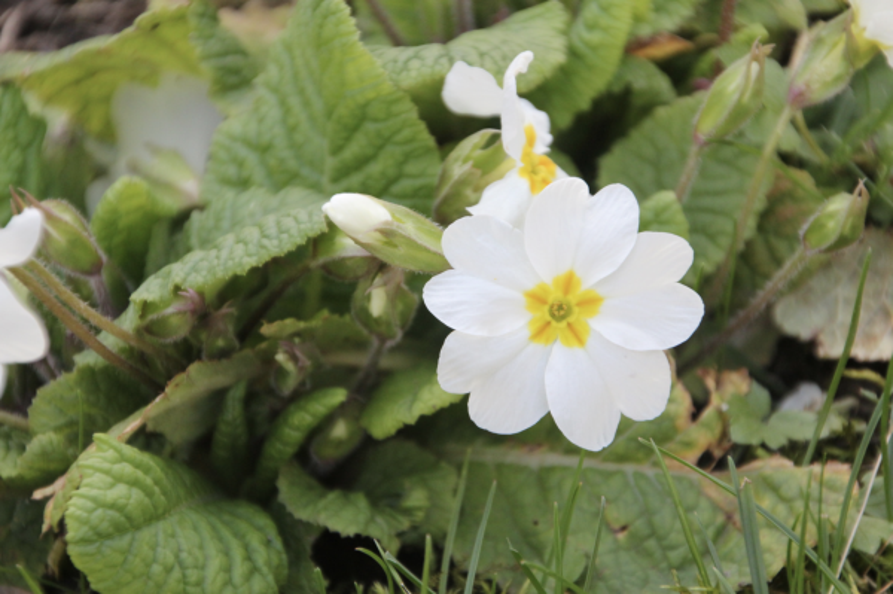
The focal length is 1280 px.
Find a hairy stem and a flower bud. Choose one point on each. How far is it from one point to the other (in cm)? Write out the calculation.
Hairy stem: at (94, 314), depth ≈ 15.6 cm
Flower bud: at (389, 231), depth ≈ 14.6 cm
Gap in the image plane ≈ 3.8 cm
Depth gap = 15.6 - 14.6 = 1.0 cm
Straight-line distance = √(gap in the image plane² + depth gap²) = √(3.8² + 1.0²) = 3.9 cm
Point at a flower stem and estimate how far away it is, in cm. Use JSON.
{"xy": [752, 200], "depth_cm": 18.0}
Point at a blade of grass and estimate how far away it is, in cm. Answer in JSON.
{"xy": [840, 365], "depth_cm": 15.8}
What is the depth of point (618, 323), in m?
0.14
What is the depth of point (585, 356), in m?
0.14
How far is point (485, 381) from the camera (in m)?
0.14
